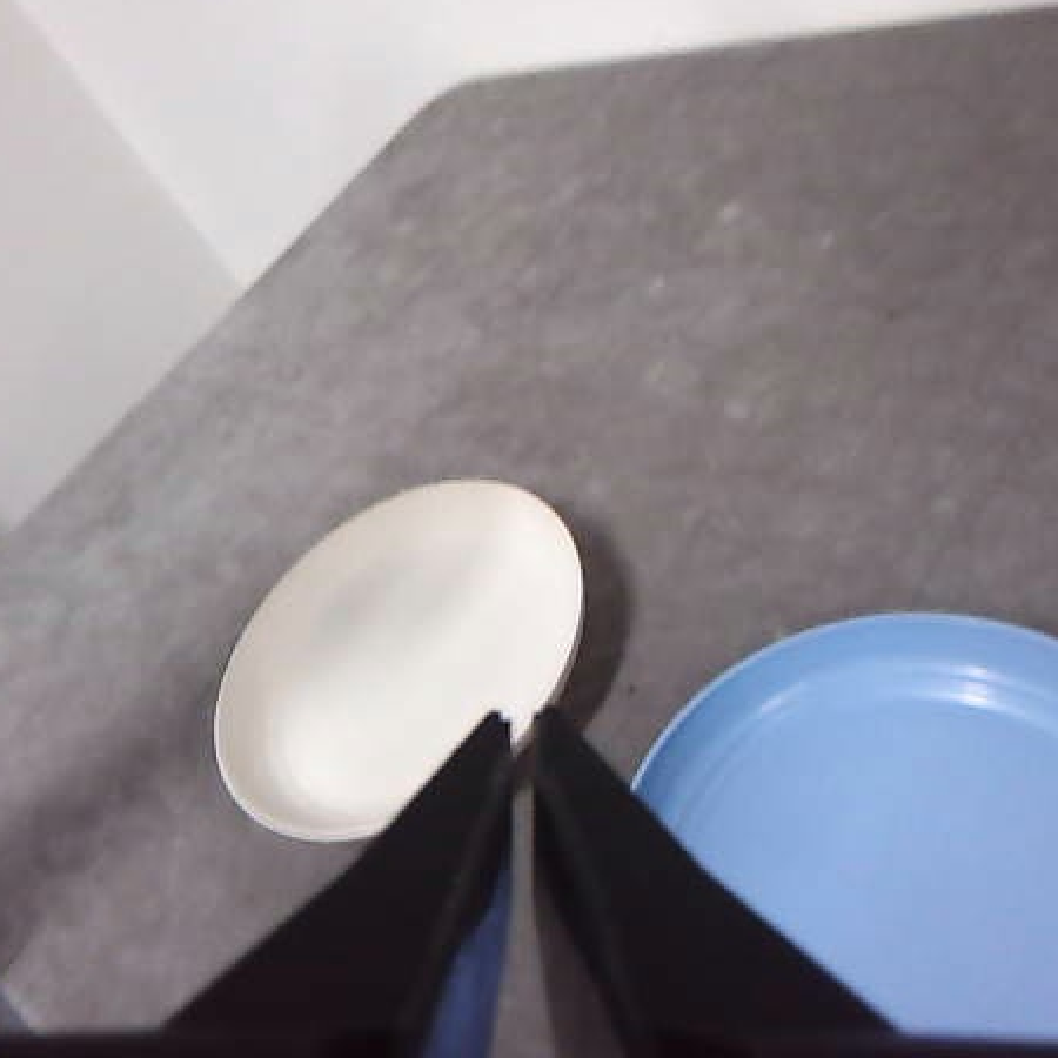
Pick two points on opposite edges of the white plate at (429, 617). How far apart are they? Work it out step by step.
Physical size ≈ 19.4 cm
Edges: (220, 768), (570, 539)
Size in the image = √((570 - 220)² + (768 - 539)²) = 418 px
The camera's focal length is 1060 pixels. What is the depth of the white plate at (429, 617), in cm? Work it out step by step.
Distance = focal length × physical size / size in the image = 1060 × 19.4 / 418 = 49.2 cm
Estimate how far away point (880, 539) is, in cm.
45.3
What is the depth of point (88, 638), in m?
0.665
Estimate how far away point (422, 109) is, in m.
1.008
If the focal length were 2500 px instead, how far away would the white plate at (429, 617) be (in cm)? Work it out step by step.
Distance = focal length × physical size / size in the image = 2500 × 19.4 / 418 = 116.0 cm
